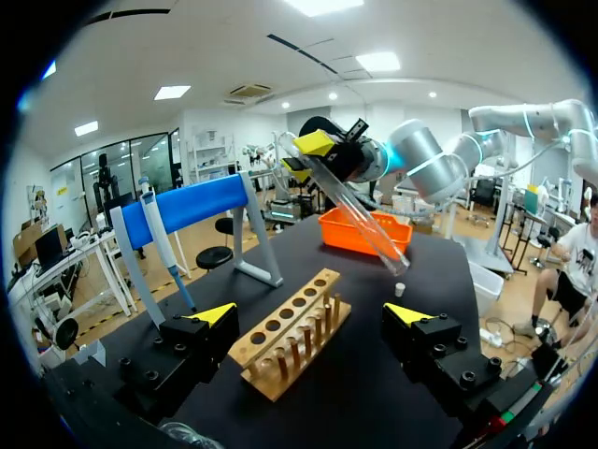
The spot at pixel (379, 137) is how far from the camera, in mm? ~4496 mm
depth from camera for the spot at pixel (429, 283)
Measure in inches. ~17.1 in
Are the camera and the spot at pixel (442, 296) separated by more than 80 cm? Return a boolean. False
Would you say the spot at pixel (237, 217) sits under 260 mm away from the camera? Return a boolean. False
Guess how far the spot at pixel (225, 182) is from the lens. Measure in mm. ~368 mm
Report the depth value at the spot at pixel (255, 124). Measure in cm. ~511.3 cm
